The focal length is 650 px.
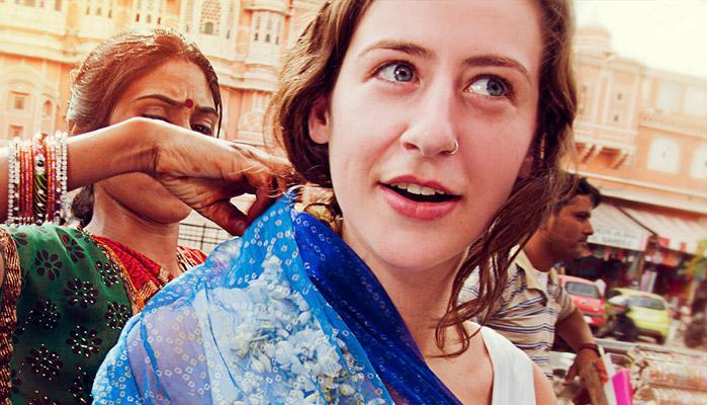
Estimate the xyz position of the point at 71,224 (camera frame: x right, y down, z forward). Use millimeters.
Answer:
(-597, 46, 1379)

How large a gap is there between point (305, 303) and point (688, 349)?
131 inches

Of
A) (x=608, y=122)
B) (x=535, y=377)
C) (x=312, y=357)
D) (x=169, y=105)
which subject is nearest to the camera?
(x=312, y=357)

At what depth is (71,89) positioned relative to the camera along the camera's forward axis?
142 centimetres

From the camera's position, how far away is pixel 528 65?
2.72 ft

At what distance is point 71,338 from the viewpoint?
1.07m

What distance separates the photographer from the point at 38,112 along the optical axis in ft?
8.74

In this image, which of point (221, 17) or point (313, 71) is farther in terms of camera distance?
point (221, 17)

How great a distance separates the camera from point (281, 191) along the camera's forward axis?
911mm

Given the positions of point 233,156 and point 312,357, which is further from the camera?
point 233,156

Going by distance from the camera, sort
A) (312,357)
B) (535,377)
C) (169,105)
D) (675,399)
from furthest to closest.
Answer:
(675,399), (169,105), (535,377), (312,357)

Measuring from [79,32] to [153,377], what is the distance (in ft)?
7.45

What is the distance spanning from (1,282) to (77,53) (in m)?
1.90

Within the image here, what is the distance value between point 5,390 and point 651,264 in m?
6.79

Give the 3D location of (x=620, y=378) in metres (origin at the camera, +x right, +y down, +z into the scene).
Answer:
(0.77, 0.51, 1.88)

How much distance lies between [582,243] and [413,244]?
1844 mm

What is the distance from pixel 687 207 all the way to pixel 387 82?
6230mm

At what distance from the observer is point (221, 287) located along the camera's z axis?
787 millimetres

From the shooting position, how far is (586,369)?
7.22ft

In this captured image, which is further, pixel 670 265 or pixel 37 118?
pixel 670 265

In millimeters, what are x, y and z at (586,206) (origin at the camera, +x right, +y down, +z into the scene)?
(900, 14, 2521)

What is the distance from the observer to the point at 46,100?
8.78 ft

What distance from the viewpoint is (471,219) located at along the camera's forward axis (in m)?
0.80
